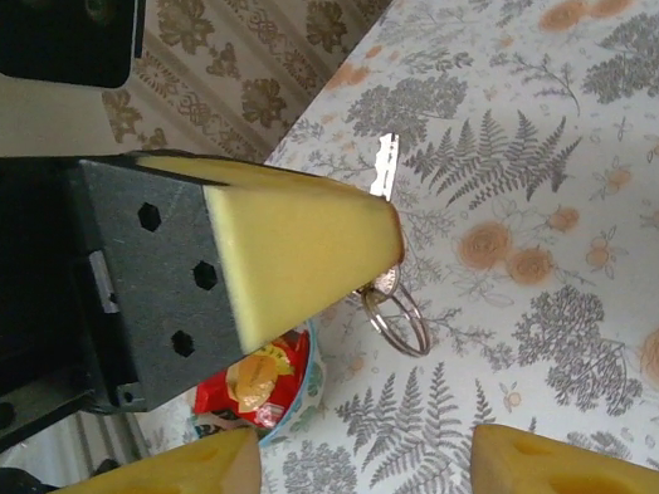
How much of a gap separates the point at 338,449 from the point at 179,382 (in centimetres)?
25.9

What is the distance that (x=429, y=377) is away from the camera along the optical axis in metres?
0.325

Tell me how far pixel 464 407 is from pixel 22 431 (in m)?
0.245

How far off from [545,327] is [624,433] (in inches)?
2.92

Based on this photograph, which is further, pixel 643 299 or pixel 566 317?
pixel 566 317

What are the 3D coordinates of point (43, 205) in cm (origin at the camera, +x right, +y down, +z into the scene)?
(-6.6, -1.0, 11.8)

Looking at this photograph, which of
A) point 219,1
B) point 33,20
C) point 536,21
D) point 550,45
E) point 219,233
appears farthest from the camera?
point 219,1

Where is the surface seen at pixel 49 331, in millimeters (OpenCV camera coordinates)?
(-66, 20, 118)

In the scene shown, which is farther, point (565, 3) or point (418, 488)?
point (565, 3)

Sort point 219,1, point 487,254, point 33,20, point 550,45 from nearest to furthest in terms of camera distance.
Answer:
point 33,20 < point 487,254 < point 550,45 < point 219,1

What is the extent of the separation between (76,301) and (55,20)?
0.068m

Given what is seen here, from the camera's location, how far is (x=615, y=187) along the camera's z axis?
12.24 inches

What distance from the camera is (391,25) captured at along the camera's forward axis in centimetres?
61.6

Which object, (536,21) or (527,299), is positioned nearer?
(527,299)

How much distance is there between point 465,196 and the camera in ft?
1.277

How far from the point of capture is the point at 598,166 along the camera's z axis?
32.8 cm

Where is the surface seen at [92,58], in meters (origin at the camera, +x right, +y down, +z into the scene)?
(-0.062, -0.049, 0.134)

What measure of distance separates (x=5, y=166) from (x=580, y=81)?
395 mm

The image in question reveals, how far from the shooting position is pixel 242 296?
98mm

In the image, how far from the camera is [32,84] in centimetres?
12.3

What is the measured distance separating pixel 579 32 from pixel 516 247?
0.212 meters

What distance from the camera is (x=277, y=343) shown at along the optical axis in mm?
370

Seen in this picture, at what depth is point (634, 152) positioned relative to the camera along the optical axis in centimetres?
31.6
